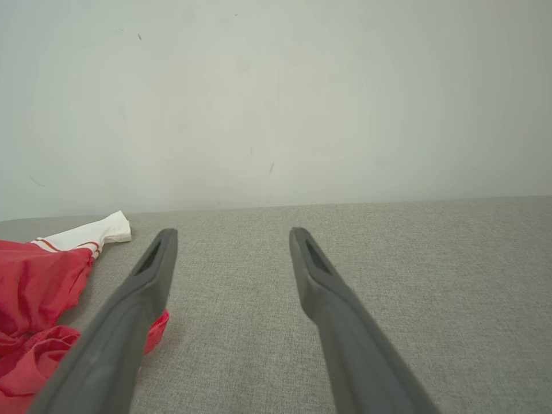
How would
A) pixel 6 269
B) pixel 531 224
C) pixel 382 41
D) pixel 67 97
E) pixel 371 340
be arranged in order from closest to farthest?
pixel 371 340 < pixel 6 269 < pixel 531 224 < pixel 382 41 < pixel 67 97

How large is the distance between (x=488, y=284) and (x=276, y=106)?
355mm

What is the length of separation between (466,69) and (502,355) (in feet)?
1.235

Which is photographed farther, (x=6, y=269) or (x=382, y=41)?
(x=382, y=41)

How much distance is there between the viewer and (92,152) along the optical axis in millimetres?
536

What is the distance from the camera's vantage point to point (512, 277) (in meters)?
0.238

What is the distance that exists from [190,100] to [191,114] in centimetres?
2.2

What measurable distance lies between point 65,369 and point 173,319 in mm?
183

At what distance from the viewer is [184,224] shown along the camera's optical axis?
0.364 metres

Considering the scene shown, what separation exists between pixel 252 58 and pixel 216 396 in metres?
0.428

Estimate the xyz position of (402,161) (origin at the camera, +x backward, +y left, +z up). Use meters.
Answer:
(-0.481, -0.203, 0.073)

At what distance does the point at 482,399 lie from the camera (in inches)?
6.41

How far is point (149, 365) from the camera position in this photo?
7.48 inches

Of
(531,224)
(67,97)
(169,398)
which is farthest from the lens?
(67,97)

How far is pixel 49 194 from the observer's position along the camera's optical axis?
0.603 m

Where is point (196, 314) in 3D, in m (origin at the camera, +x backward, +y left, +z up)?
(-0.225, 0.065, -0.088)

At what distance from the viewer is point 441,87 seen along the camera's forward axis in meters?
0.421

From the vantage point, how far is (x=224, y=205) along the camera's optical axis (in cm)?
56.0

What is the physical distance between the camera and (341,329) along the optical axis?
70 millimetres

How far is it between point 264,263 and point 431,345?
14.2 centimetres

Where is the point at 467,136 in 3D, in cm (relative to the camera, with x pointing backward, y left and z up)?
(-45.1, -28.5, 10.6)

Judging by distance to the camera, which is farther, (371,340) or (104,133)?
(104,133)

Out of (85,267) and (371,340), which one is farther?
(85,267)
